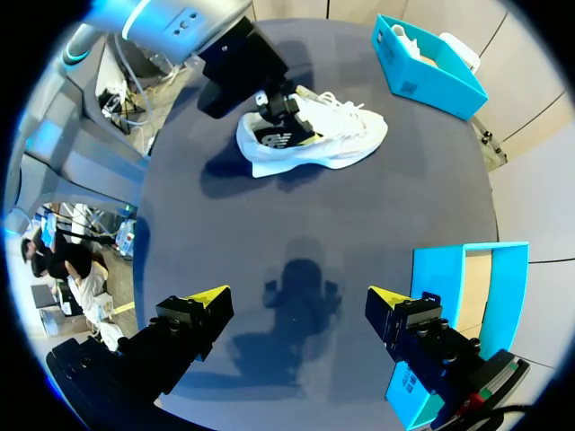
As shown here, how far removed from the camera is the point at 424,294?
26.0cm

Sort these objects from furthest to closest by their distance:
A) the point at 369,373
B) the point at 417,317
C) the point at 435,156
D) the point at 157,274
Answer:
the point at 435,156, the point at 157,274, the point at 369,373, the point at 417,317

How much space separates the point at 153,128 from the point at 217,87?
1952 mm

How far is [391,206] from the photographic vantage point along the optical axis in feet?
1.109

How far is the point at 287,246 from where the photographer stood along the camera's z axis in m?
0.332

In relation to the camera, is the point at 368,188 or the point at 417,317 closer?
the point at 417,317

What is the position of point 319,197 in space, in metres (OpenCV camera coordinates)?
(0.036, -0.044, 0.344)

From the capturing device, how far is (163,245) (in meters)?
0.337

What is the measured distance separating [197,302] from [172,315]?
0.054 ft

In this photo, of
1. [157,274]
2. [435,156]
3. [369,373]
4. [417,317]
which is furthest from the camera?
[435,156]

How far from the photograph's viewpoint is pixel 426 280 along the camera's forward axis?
297mm

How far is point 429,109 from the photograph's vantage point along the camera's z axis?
0.377 meters

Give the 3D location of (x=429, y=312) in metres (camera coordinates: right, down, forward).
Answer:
(0.060, 0.042, 0.065)

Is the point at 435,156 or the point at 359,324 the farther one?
the point at 435,156

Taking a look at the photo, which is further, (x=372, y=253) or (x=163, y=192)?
(x=163, y=192)

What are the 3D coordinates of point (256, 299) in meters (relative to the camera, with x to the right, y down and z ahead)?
(-0.079, 0.143, 0.318)

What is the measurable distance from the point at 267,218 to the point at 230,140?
0.652ft

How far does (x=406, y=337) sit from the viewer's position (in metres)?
0.062

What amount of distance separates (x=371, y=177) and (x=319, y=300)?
253 millimetres

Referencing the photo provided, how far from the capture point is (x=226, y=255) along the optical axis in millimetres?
332

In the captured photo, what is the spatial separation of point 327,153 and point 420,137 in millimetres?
267

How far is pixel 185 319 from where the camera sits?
61mm

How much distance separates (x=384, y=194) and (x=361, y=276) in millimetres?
162
